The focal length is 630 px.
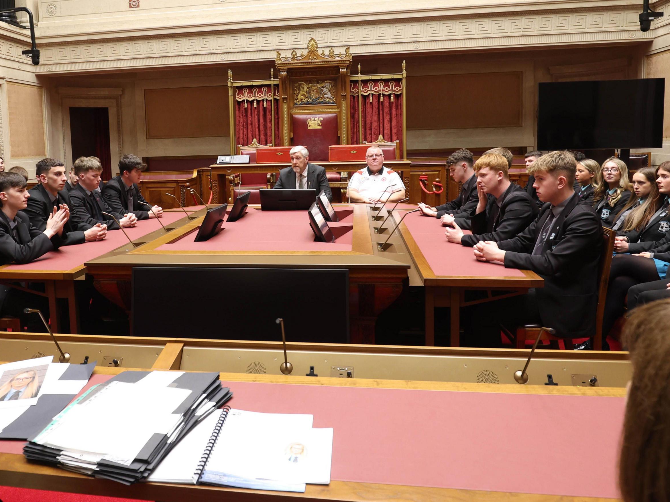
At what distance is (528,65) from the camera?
10.8 m

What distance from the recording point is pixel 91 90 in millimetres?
11354

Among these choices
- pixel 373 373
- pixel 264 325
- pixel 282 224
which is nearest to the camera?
pixel 373 373

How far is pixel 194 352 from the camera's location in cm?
171

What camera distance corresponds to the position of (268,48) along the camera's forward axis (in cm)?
963

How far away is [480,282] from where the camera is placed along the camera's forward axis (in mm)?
2686

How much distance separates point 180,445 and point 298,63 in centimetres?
882

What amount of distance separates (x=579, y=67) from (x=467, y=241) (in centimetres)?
821

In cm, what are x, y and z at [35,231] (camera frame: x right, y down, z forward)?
(-182, -12, 373)

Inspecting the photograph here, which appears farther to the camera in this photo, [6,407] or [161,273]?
[161,273]

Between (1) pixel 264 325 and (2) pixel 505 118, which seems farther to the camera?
(2) pixel 505 118

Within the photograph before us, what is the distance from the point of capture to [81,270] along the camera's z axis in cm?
297

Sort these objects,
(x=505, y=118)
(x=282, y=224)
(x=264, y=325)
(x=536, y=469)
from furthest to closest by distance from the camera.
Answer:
(x=505, y=118), (x=282, y=224), (x=264, y=325), (x=536, y=469)

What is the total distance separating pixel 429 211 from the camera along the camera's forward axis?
4842 mm

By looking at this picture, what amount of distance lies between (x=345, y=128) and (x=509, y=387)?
27.6 feet

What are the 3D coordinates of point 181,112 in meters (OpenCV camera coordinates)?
(-2.92, -2.63, 11.73)

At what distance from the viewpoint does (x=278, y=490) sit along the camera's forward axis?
3.43ft

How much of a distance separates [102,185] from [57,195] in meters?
1.10

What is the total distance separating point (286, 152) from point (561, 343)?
212 inches

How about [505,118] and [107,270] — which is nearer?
[107,270]

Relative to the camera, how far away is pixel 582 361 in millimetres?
1659

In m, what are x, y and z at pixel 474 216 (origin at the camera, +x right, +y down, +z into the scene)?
(0.97, -0.24, 4.48)

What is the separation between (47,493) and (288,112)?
26.5 ft
